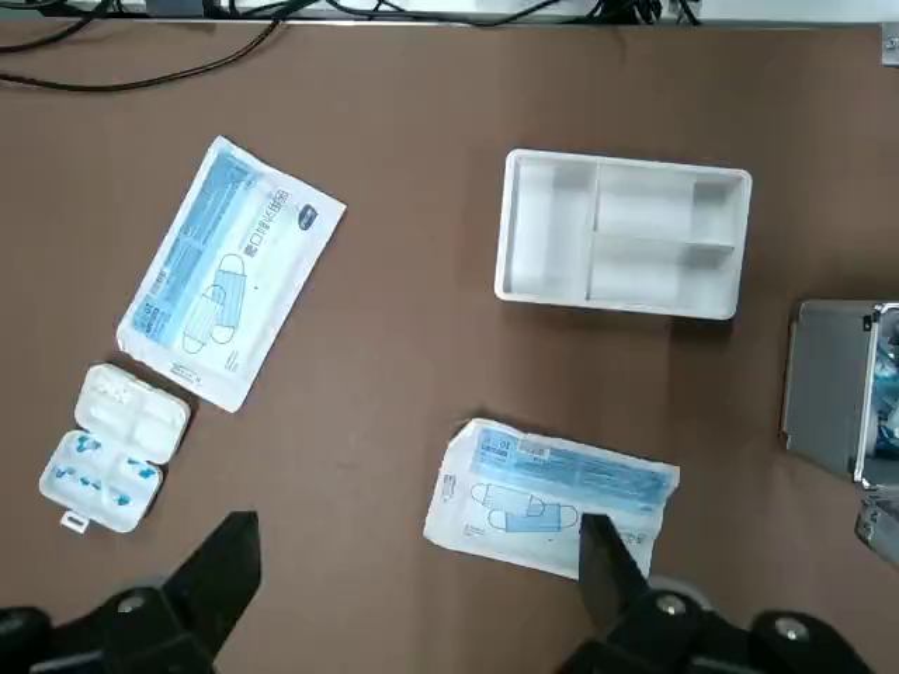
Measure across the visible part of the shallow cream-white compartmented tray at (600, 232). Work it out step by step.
True size ≈ 23.5 cm
Endpoints: (501, 223), (743, 246)
Size in pixels = √((743 − 501)² + (246 − 223)²) = 243 px
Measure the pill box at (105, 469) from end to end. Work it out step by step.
True size ≈ 17.5 cm
Endpoints: (78, 530), (144, 383)
Size in pixels = √((144 − 78)² + (530 − 383)²) = 161 px
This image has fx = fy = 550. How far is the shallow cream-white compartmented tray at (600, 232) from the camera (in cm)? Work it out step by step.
Distance from the camera = focal length × true size / size in pixels = 550 × 23.5 / 243 = 53.2 cm
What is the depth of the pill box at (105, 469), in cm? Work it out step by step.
Distance from the camera = focal length × true size / size in pixels = 550 × 17.5 / 161 = 59.8 cm
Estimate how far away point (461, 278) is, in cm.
56.1
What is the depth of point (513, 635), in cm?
59.1
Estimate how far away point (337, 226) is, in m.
0.557
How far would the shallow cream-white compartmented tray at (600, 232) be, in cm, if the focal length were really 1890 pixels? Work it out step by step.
Distance from the camera = focal length × true size / size in pixels = 1890 × 23.5 / 243 = 182.8 cm
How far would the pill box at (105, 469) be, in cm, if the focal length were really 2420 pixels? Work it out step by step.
Distance from the camera = focal length × true size / size in pixels = 2420 × 17.5 / 161 = 263.0 cm
